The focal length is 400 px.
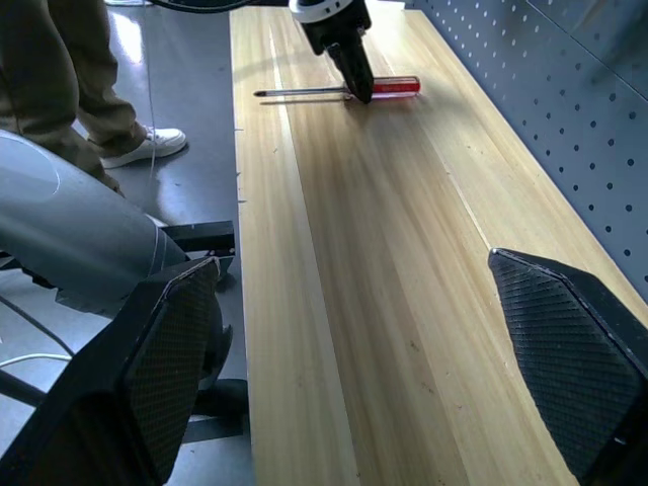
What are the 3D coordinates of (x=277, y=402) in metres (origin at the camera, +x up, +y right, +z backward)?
(-0.083, -0.021, -0.206)

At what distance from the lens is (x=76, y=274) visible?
0.307 m

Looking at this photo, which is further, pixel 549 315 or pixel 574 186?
pixel 574 186

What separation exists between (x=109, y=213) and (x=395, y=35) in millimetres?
427

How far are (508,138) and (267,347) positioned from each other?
1.101 feet

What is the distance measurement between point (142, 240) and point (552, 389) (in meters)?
0.326

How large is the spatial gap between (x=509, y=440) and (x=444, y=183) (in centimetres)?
21.1

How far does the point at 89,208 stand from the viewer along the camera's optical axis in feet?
0.988

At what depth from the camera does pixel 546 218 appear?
33.8 cm

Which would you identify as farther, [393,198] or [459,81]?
[459,81]

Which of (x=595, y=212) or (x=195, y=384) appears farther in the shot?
(x=595, y=212)

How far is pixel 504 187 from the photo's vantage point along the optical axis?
35.7 centimetres

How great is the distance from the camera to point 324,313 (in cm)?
25.8

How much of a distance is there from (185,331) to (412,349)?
0.196 m

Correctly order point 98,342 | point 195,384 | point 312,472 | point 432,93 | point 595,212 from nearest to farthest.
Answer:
point 98,342
point 195,384
point 312,472
point 595,212
point 432,93

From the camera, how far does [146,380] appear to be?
6.3 centimetres

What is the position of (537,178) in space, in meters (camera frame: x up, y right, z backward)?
(0.060, 0.205, -0.372)

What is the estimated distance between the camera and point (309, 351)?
0.237 meters

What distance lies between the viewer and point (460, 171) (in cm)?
36.6

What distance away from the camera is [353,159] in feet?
1.189

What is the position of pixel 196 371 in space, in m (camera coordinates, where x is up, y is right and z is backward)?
(-0.028, -0.027, -0.086)

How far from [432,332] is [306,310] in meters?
0.084

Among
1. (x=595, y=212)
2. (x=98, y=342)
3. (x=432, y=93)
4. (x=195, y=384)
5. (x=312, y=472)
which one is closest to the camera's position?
(x=98, y=342)
